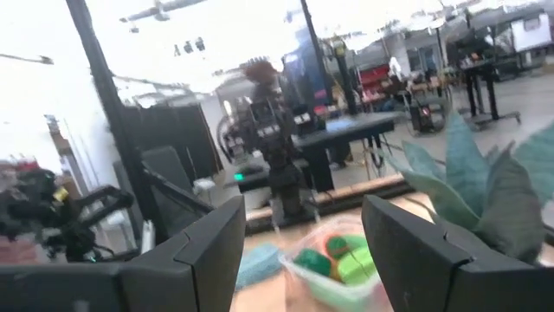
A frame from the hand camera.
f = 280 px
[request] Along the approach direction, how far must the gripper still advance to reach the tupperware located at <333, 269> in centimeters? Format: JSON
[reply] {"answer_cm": 24.1}
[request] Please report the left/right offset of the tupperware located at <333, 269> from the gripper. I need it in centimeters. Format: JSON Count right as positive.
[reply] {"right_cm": 7.2}
